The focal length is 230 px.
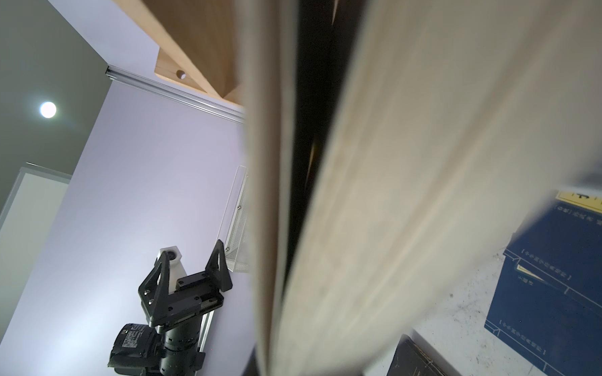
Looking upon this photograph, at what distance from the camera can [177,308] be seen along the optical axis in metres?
0.338

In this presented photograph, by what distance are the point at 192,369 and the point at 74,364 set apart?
1.996 ft

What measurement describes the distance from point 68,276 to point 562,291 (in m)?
1.106

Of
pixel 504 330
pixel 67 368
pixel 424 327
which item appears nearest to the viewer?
pixel 504 330

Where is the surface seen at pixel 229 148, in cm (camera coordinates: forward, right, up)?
(85.3, -27.1, 14.0)

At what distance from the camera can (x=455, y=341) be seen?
36.6 centimetres

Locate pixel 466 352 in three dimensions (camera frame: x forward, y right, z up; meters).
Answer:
(0.346, 0.246, -0.228)

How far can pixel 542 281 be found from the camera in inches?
10.82

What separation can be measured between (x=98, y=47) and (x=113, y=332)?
32.20 inches

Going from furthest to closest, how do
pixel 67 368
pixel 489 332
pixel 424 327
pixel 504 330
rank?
pixel 67 368 → pixel 424 327 → pixel 489 332 → pixel 504 330

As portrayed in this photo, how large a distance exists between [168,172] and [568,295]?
3.088ft

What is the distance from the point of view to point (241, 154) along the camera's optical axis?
863 millimetres

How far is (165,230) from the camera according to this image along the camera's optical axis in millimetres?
780

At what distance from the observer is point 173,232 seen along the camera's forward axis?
0.785 m

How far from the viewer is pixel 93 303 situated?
713 mm

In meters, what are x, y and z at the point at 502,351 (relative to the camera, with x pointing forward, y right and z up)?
(0.306, 0.264, -0.200)

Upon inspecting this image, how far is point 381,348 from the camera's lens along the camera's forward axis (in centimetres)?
6.8

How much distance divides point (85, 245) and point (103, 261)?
7.0cm

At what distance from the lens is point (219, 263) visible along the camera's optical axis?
403 millimetres

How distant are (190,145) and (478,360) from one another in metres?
0.898

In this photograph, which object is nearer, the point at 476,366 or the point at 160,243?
the point at 476,366

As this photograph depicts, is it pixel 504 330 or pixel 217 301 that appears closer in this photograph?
pixel 504 330
